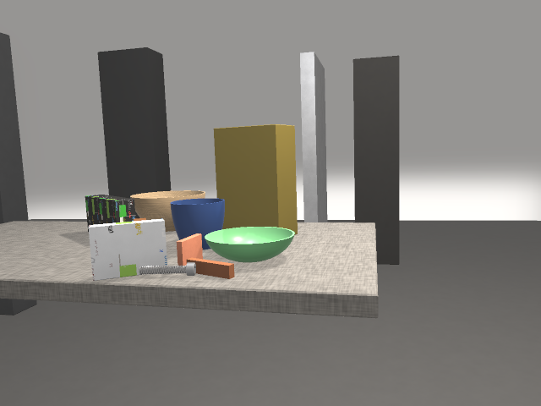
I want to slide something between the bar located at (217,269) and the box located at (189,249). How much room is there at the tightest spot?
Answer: 0.3 in
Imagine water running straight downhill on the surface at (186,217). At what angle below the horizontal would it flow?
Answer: 84°
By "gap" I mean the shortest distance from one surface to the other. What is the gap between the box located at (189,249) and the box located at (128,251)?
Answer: 0.6 in
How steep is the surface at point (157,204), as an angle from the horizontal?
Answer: 77°
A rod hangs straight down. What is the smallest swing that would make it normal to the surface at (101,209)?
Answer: 90°
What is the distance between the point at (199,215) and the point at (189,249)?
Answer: 4.2 in
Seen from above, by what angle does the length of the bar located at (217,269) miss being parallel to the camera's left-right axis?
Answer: 33°
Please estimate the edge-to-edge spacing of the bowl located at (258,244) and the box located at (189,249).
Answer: 0.2 in
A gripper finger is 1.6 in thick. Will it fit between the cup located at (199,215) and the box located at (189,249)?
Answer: yes
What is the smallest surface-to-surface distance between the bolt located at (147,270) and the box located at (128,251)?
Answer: 0.2 in
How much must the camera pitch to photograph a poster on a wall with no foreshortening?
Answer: 7°
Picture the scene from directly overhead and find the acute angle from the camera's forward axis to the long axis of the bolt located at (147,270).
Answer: 88°
